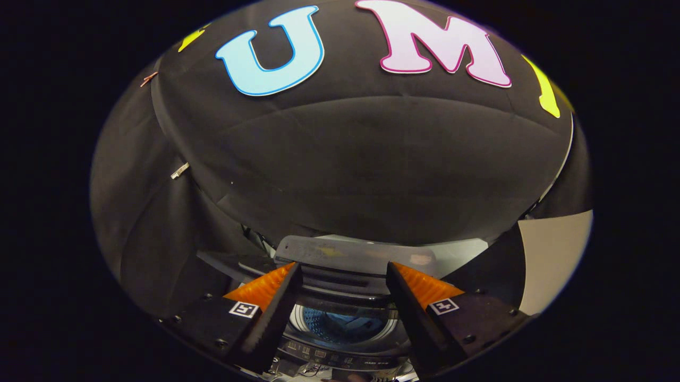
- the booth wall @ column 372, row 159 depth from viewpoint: 457 mm
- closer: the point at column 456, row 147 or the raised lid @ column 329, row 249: the raised lid @ column 329, row 249
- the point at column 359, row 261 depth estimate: 286 mm
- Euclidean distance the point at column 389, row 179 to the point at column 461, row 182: 234 mm
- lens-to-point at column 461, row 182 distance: 447 mm
